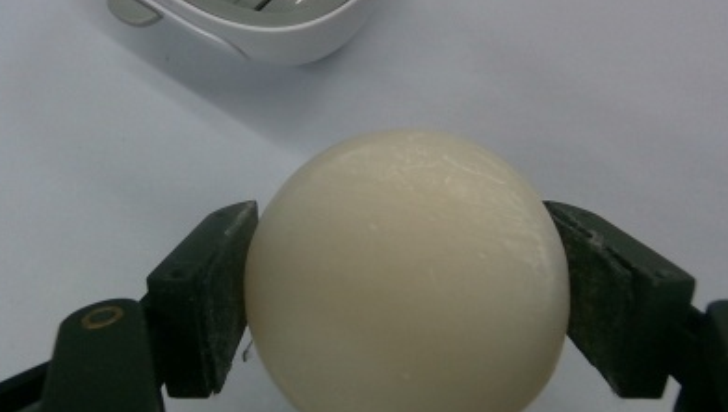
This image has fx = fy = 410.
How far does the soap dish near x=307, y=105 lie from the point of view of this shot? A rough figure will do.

I'd need a view that shows the soap dish, and this one doesn't.

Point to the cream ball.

x=407, y=281

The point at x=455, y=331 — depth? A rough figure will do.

Approximately 8 centimeters

